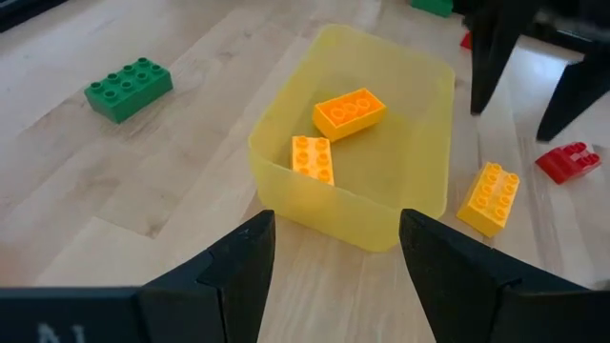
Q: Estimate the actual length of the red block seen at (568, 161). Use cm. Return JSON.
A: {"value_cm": 4.9}
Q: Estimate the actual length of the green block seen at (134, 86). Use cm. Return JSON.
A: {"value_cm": 6.8}
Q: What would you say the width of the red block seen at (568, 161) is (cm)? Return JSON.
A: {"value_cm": 3.2}
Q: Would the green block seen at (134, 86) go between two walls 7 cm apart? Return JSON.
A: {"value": true}
